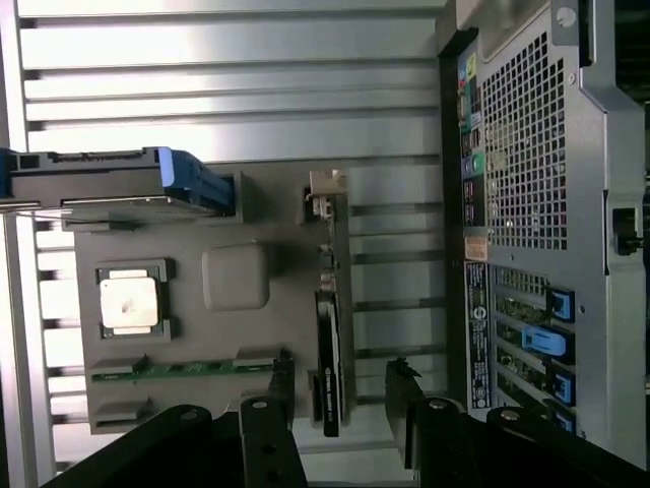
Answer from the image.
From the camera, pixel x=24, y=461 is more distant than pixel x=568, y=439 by 23.7 centimeters.
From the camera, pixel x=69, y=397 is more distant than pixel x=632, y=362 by 15.9 centimeters.
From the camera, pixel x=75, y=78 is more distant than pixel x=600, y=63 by 14.1 centimeters.
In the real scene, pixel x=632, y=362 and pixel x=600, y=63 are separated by 13.0 centimeters, point to point.
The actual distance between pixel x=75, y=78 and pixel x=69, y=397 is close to 25.8 centimeters.
